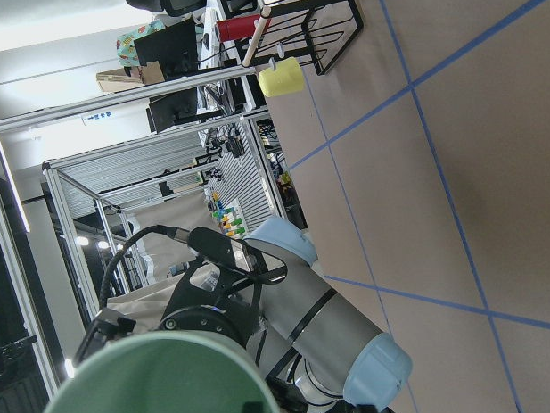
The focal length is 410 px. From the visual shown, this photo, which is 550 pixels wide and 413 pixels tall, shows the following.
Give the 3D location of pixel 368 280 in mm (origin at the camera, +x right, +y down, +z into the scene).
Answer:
(253, 200, 1113)

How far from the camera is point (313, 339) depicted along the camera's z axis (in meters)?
0.453

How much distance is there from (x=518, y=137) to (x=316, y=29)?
542 mm

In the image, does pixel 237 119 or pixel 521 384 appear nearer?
pixel 521 384

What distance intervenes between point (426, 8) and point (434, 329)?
62.2 centimetres

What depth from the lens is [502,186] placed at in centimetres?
57.6

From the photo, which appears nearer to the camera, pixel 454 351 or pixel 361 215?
pixel 454 351

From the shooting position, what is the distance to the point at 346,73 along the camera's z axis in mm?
879

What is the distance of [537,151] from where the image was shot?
0.505m

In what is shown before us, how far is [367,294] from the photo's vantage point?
115.1cm

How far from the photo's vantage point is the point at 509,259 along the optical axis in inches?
23.87

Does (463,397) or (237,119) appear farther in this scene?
(237,119)

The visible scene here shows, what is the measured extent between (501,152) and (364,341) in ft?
1.062

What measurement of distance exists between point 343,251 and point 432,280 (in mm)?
416

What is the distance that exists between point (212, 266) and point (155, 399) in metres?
0.170

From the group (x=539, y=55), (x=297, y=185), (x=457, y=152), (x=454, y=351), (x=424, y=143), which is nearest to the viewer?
(x=539, y=55)

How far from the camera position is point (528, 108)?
498mm

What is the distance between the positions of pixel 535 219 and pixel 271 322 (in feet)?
1.215

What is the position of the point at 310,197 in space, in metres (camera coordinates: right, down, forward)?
(0.117, -0.029, 1.346)

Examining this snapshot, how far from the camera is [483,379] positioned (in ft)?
2.495

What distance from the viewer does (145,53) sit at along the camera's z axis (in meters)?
2.078

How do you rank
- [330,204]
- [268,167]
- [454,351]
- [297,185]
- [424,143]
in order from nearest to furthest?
[424,143], [454,351], [330,204], [297,185], [268,167]

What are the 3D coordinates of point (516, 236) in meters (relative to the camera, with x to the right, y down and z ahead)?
(0.340, 0.043, 0.578)
